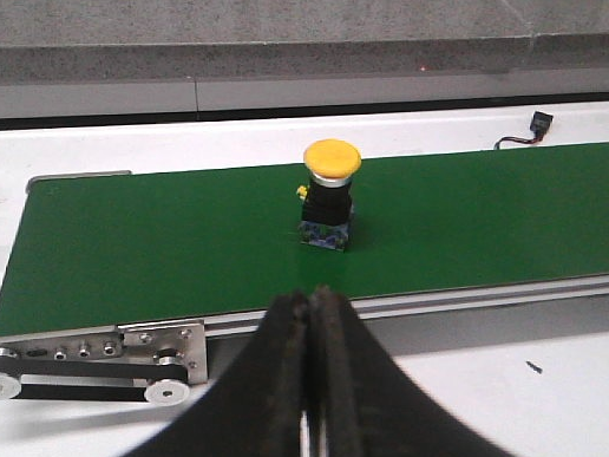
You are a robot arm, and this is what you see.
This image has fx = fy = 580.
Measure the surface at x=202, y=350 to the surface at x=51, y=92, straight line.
Estimated: 36.2 cm.
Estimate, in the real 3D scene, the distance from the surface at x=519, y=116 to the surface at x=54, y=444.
roughly 58.0 cm
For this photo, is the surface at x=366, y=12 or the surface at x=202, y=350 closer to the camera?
Looks like the surface at x=202, y=350.
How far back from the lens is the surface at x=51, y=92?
Maybe 59.9 cm.
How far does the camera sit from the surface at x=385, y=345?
The camera is 45.0 cm from the surface at x=385, y=345.
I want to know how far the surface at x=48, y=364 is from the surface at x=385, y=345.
approx 23.6 cm
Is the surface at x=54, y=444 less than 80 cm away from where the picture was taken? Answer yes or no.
yes
